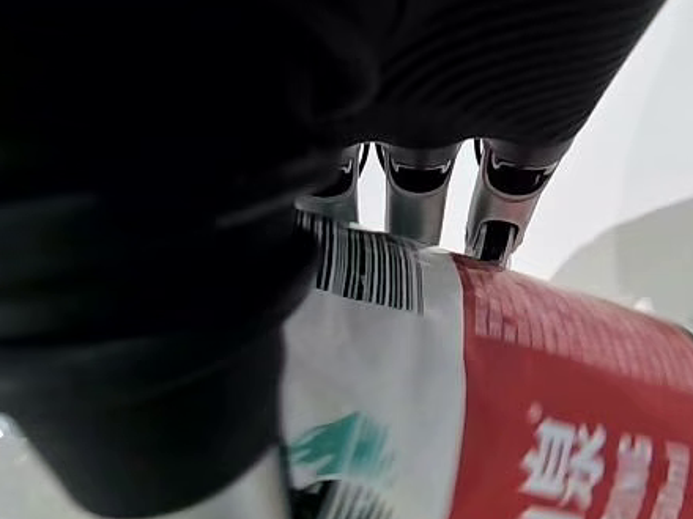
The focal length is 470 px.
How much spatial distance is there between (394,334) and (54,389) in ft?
0.161

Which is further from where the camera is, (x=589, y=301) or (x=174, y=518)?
(x=589, y=301)

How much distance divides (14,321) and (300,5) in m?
0.043

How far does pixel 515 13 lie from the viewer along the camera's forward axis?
2.24 inches

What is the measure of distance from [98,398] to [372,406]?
0.040 meters

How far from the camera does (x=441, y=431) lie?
77mm

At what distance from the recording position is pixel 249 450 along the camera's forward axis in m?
0.066

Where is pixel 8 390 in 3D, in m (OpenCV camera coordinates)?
(-0.037, 0.015, 0.053)

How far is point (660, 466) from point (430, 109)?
0.249ft

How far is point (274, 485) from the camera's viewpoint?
0.071 meters

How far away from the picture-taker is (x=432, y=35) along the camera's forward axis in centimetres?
5.9

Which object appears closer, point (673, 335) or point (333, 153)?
point (333, 153)

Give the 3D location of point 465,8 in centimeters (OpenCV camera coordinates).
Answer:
(1.3, -2.8, 5.5)

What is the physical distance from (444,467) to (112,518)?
5.1 cm

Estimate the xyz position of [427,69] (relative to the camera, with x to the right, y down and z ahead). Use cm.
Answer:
(1.1, -2.5, 6.4)

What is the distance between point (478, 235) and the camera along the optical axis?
0.437 feet

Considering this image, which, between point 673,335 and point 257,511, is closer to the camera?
point 257,511

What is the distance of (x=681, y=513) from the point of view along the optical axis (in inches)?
3.16

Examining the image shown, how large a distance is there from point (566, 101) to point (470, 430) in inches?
2.16

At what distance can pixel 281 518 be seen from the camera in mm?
74

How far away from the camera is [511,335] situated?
0.276ft
